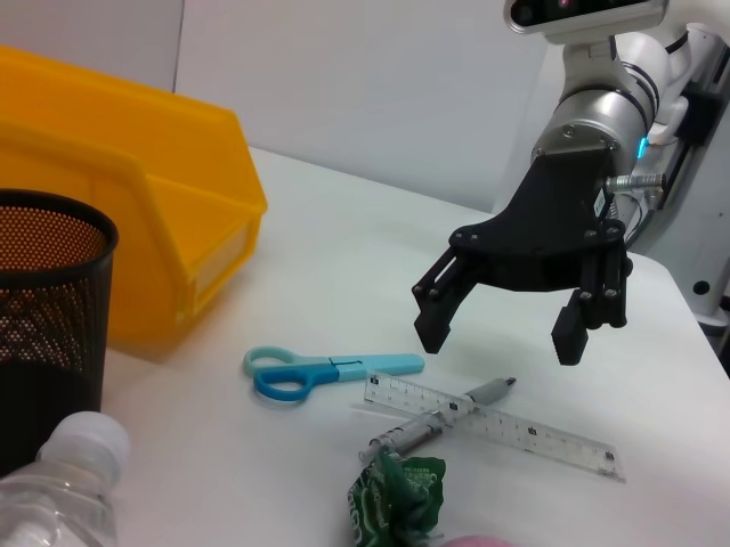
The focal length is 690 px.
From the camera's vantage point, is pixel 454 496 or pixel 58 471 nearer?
pixel 58 471

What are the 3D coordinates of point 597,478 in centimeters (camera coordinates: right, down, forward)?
(13.9, 11.7, 40.4)

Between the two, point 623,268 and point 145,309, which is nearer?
point 623,268

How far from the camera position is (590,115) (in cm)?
41.7

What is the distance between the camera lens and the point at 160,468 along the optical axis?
334 mm

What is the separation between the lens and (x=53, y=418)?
1.014 ft

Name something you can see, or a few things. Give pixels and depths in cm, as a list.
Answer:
- ruler [491, 425]: 41.9 cm

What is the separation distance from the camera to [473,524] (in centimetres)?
34.7

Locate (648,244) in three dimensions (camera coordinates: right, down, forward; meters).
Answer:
(0.827, -0.090, 1.986)

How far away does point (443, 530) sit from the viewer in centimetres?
33.9

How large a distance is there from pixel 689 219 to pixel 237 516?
191.2 centimetres

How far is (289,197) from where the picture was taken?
0.710m

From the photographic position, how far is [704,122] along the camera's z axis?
1798mm

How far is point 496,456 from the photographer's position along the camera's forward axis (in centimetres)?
40.1

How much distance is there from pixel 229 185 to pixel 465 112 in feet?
1.249

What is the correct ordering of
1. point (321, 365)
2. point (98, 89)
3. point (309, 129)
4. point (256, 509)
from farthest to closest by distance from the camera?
point (309, 129) > point (98, 89) > point (321, 365) > point (256, 509)

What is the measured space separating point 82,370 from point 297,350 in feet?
0.537

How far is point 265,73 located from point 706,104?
1405mm
